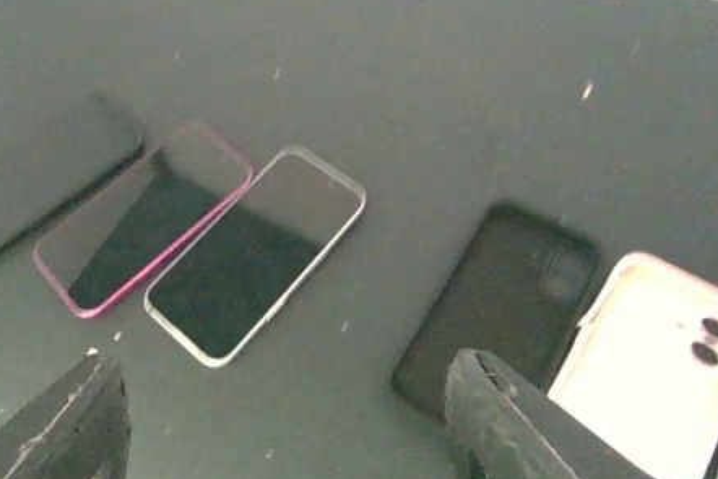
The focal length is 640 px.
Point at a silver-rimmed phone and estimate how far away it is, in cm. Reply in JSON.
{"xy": [234, 276], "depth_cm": 39.7}
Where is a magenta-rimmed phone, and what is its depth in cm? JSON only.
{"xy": [119, 239], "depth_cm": 42.1}
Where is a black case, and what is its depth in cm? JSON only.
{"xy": [515, 296], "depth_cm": 37.5}
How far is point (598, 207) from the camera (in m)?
0.41
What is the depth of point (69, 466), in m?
0.07
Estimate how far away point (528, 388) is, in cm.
7.7
